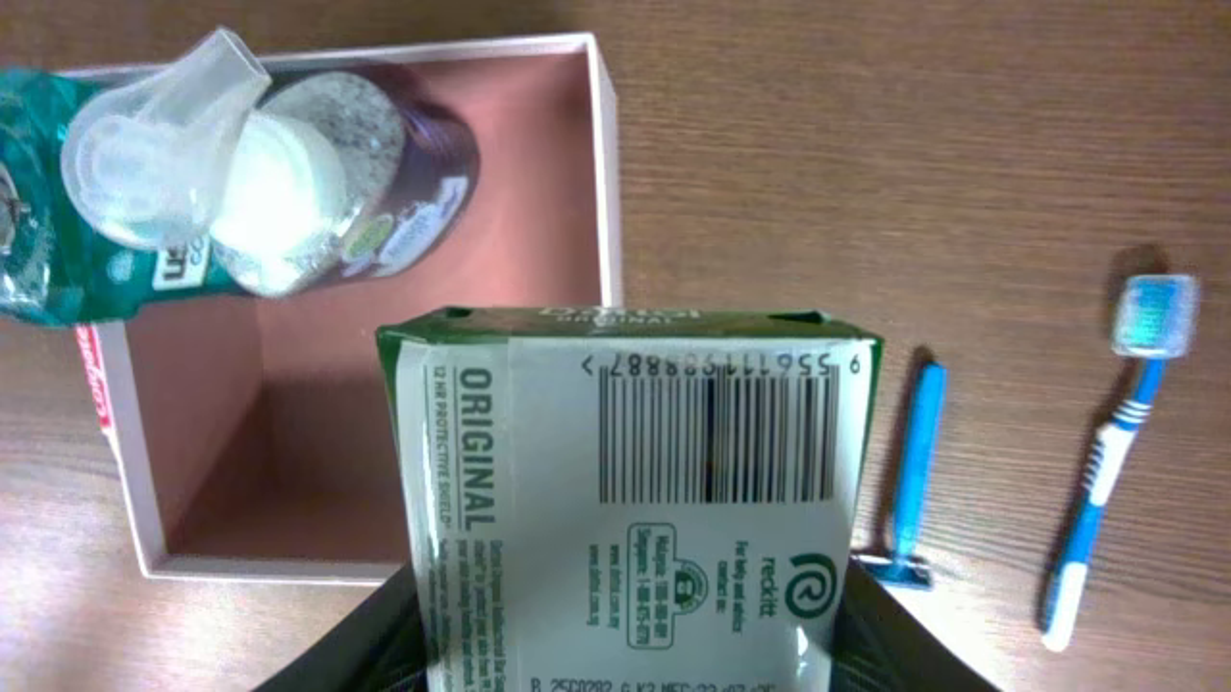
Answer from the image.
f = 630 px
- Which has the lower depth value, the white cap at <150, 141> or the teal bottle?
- the white cap
